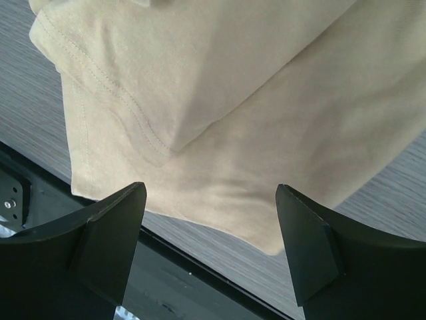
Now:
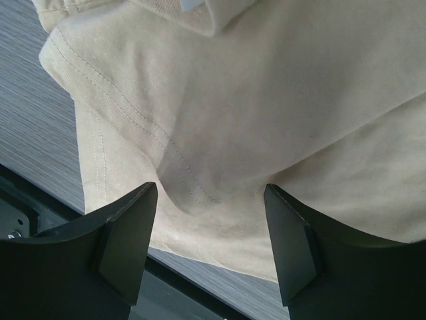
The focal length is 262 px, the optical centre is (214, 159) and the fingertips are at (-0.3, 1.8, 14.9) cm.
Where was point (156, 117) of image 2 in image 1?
[122, 82]
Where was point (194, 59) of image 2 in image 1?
[146, 30]
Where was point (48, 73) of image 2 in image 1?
[36, 48]
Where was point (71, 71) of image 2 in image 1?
[53, 44]
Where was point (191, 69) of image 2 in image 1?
[144, 38]
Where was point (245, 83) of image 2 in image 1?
[185, 47]
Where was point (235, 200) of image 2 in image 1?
[192, 152]
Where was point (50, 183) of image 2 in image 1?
[40, 152]
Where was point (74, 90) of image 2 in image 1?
[57, 60]
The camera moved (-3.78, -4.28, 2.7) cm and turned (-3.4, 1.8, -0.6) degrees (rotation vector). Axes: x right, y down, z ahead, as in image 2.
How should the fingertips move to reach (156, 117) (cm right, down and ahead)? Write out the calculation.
Same point in image 1: (122, 82)
Lens distortion: small
Without the rotation = (122, 82) rotated by (3.4, -1.8, 0.6) degrees = (112, 63)
Parallax in y = 63 − 117 = -54 px
Pixels from centre = 63 − 159 = -96 px
Depth = (focal length × move down − pixels from centre × move ahead) / parallax = (262 × (-4.28) − (-96) × 2.7) / (-54) = (-1121.36 − (-259.2)) / (-54) = -862.16 / (-54) = 16.0 cm
Right of the camera = (x − centre x) × depth / focal length = (156 − 214) × 16.0 / 262 = -3.5 cm
Down from the camera = (y − centre y) × depth / focal length = (117 − 159) × 16.0 / 262 = -2.6 cm
Offset = (right, down, depth) − fingertips = (-3.5, -2.6, 16.0) − (-0.3, 1.8, 14.9) = (-3.2, -4.4, 1.1) cm
If I closed now, would that point be between the fingertips? no
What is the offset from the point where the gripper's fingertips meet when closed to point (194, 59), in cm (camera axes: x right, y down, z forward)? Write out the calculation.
Same point in image 1: (146, 30)
Lens distortion: small
Without the rotation = (146, 30) rotated by (3.4, -1.8, 0.6) degrees = (136, 8)
Parallax in x = 136 − 194 = -58 px
Pixels from centre = 136 − 214 = -78 px
Depth = (focal length × move right − pixels from centre × move ahead) / parallax = (262 × (-3.78) − (-78) × 2.7) / (-58) = (-990.36 − (-210.6)) / (-58) = -779.76 / (-58) = 13.4 cm
Right of the camera = (x − centre x) × depth / focal length = (194 − 214) × 13.4 / 262 = -1.0 cm
Down from the camera = (y − centre y) × depth / focal length = (59 − 159) × 13.4 / 262 = -5.1 cm
Offset = (right, down, depth) − fingertips = (-1.0, -5.1, 13.4) − (-0.3, 1.8, 14.9) = (-0.7, -6.9, -1.5) cm
If I closed now, would that point be between the fingertips? no
